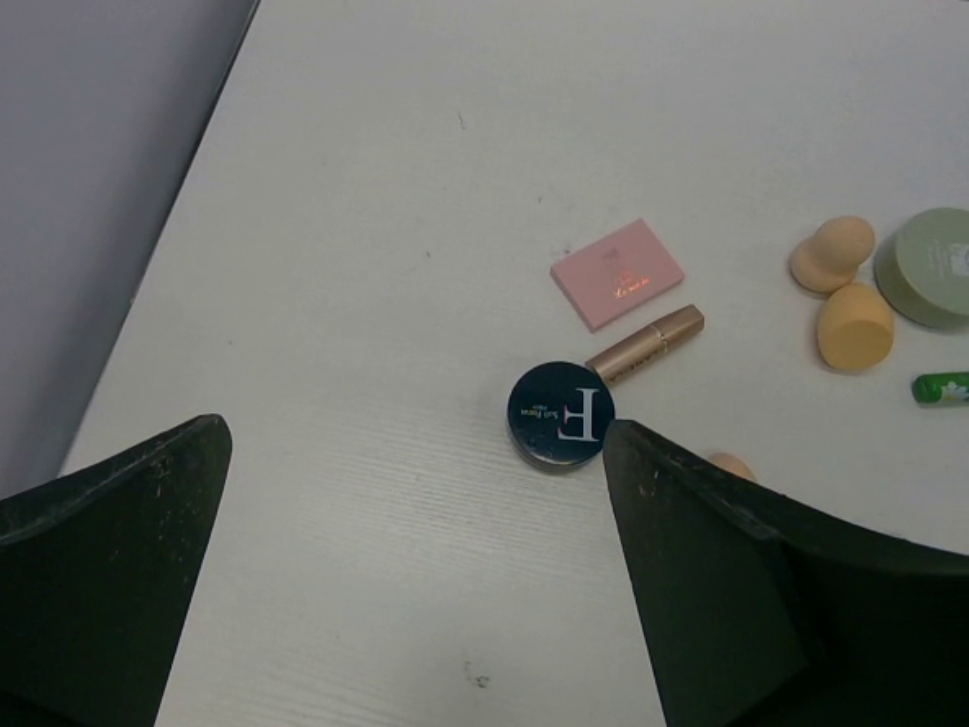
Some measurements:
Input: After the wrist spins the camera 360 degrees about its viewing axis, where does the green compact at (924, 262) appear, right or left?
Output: right
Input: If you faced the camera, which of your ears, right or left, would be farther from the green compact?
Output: right
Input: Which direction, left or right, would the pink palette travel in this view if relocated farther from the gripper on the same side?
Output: right
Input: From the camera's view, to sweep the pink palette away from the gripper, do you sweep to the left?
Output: no
